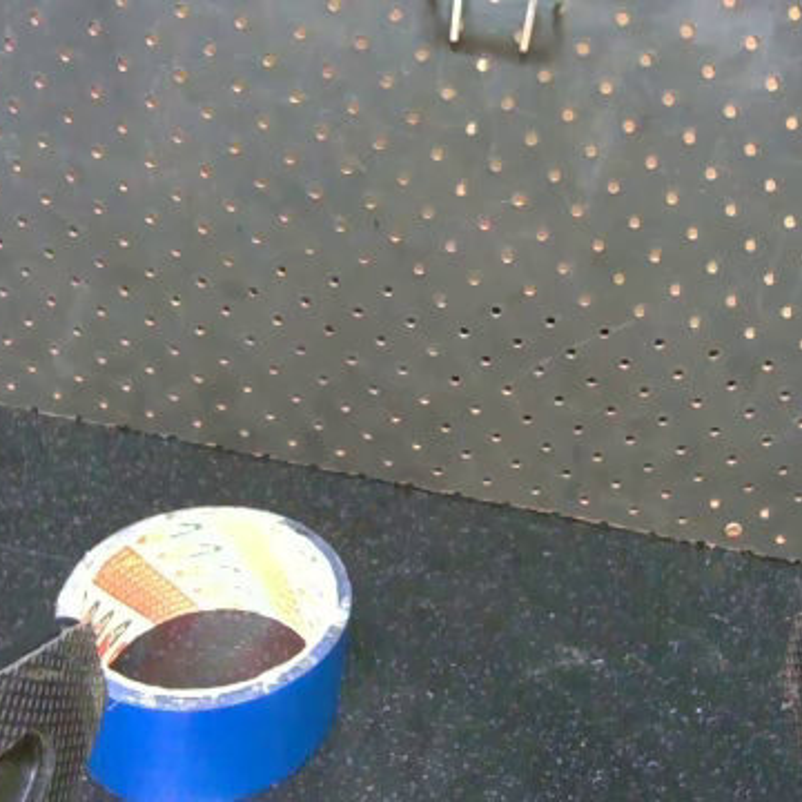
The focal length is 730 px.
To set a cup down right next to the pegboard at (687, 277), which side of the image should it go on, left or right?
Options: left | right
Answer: right
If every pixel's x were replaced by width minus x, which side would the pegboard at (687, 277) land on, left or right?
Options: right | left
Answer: left
